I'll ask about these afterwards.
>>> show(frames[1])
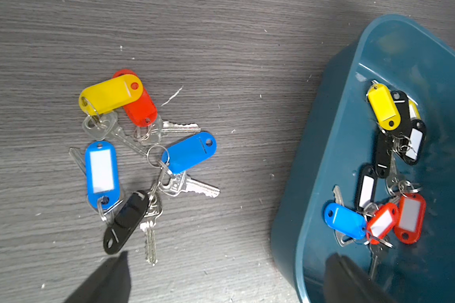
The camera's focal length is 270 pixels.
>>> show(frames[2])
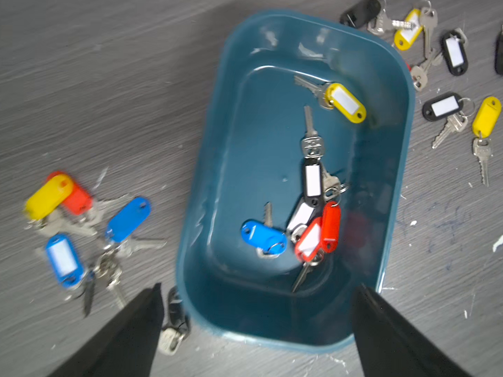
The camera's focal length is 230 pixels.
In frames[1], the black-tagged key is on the left.
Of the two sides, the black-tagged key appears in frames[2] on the right.
